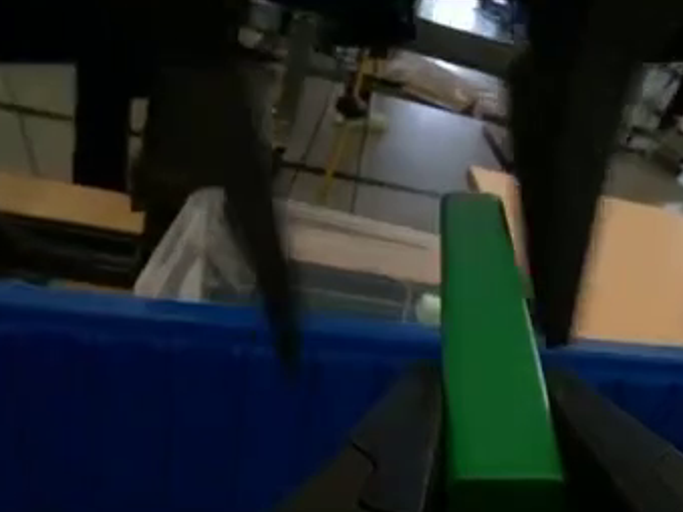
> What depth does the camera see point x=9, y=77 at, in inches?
118.1 in
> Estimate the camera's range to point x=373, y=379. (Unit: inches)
12.5 in
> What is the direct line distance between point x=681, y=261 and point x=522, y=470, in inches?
43.6 in
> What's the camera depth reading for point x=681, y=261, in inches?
40.7 in
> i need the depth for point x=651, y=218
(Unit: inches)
46.2 in
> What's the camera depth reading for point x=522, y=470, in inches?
2.8 in
